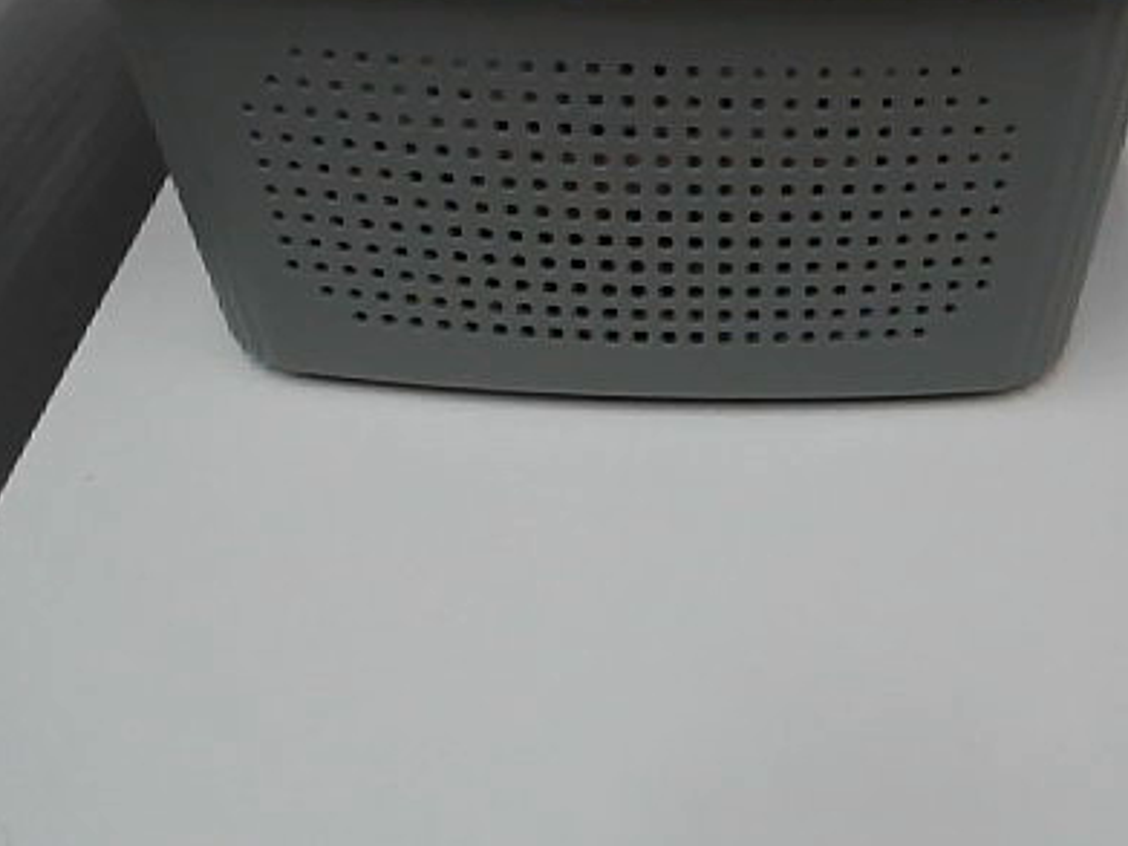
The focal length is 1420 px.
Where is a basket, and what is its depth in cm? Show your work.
Pixel: (653, 241)
Endpoints: (180, 190), (1109, 190)
Size in pixels = 1109 − 180 = 929 px
Physical size ≈ 31.6 cm
Depth = focal length × physical size / size in pixels = 1420 × 31.6 / 929 = 48.3 cm
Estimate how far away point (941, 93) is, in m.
0.447
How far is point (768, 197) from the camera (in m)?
0.472
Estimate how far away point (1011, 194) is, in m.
0.479
